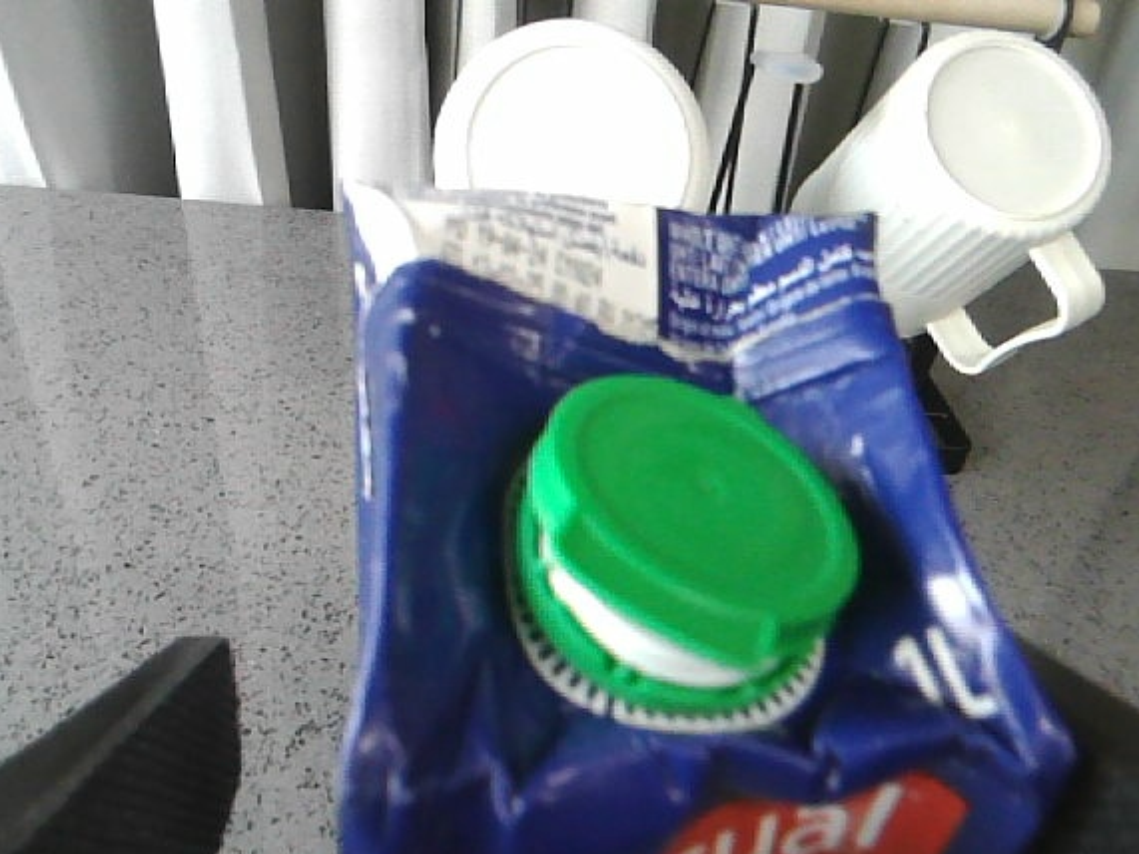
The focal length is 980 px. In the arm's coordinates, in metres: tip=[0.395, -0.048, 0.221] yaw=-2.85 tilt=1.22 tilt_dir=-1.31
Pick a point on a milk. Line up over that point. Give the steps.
Milk: pixel (679, 661)
Going straight down, the gripper lands at: (594, 718)
Error right in the image: about 0.003 m
Error up in the image: about -0.017 m (measured parallel to the ground, though from here the point appears above the landing spot)
Image right, in the arm's axes = (cos(yaw), sin(yaw)) = (cos(-2.85), sin(-2.85)) = (-0.958, -0.287)
Image up, in the arm's axes = (-sin(yaw), cos(yaw)) = (0.287, -0.958)
Move = error right * image right + error up * image up = 0.003 * (-0.958, -0.287) + (-0.017) * (0.287, -0.958) = (-0.008, 0.015) m
Goal = tip + move = (0.395, -0.048) + (-0.008, 0.015) = (0.387, -0.033) m
Length of the move = sqrt((-0.008)^2 + 0.015^2) = 0.017 m
Already lined up (within 0.02 m)? 0.017 < 0.02, so yes
